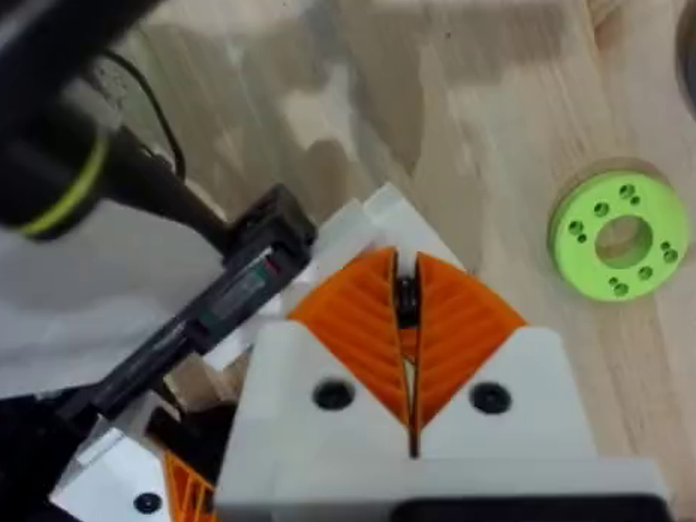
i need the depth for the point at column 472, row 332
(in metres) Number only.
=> 0.134
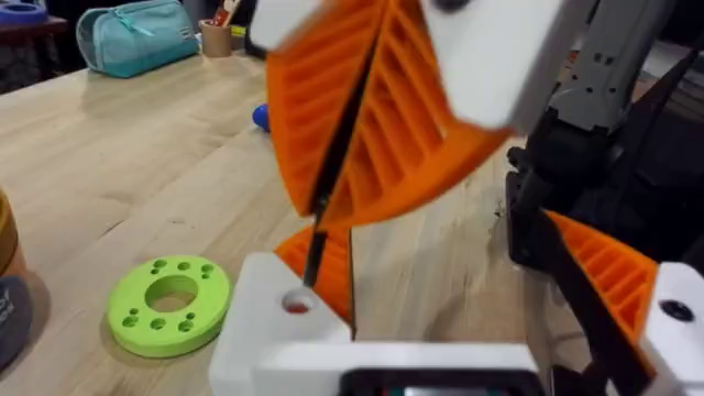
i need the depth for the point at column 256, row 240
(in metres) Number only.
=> 0.380
